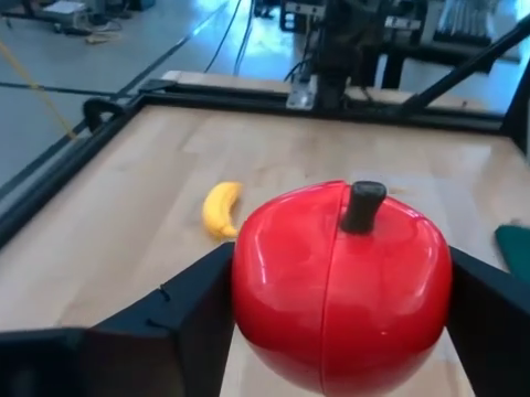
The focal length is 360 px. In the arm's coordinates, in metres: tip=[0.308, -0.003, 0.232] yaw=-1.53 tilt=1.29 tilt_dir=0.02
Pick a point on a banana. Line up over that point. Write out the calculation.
Banana: pixel (224, 193)
Going straight down, the gripper lands at: (345, 264)
Offset right in the picture ≈ -0.110 m
Offset up in the picture ≈ 0.302 m
Picture right, in the arm's axes = (cos(yaw), sin(yaw)) = (cos(-1.53), sin(-1.53)) = (0.041, -0.999)
Picture up, in the arm's axes = (-sin(yaw), cos(yaw)) = (0.999, 0.041)
Move = offset right · picture right + offset up · picture up = -0.110 · (0.041, -0.999) + 0.302 · (0.999, 0.041) = (0.297, 0.122) m
New position = tip + move = (0.308, -0.003) + (0.297, 0.122) = (0.605, 0.119) m
Length of the move = √(0.297² + 0.122²) = 0.321 m
Lined up to begin with (within 0.02 m)? 0.321 ≥ 0.02, so no
